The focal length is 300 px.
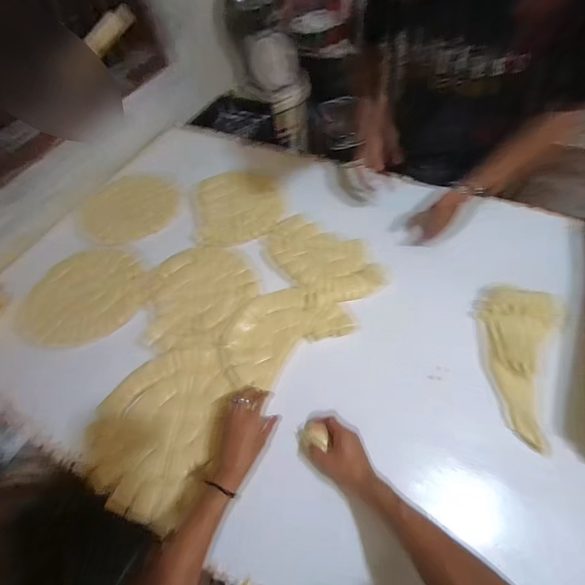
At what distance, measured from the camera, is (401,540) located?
1.241 feet

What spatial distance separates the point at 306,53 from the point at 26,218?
1301 mm

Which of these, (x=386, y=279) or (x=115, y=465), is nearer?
(x=115, y=465)

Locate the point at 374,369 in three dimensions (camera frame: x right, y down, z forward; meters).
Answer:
(0.172, 0.161, 0.621)

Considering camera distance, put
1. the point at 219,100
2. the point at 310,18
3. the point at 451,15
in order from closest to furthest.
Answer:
the point at 451,15, the point at 219,100, the point at 310,18

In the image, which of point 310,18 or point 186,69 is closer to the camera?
point 186,69

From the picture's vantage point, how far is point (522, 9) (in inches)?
19.13

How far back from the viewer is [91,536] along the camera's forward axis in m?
0.534

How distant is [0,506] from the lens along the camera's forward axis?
42.7 cm

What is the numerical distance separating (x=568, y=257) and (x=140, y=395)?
954 millimetres

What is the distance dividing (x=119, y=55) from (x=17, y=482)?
3.653ft

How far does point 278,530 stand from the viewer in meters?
0.537

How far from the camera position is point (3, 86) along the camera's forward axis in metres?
0.734

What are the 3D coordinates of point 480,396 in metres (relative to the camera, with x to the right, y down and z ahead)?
(0.351, 0.194, 0.552)

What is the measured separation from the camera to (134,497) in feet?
1.602

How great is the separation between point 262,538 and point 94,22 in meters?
1.322

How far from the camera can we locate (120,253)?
0.784 metres

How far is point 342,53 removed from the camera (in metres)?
1.315

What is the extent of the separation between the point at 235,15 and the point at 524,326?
1449 mm

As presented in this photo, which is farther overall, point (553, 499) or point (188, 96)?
point (188, 96)

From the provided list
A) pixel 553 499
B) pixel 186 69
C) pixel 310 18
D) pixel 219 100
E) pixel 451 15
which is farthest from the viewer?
pixel 310 18

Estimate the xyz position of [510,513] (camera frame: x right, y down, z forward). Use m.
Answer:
(0.373, 0.377, 0.504)

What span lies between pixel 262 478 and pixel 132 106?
115.6 centimetres
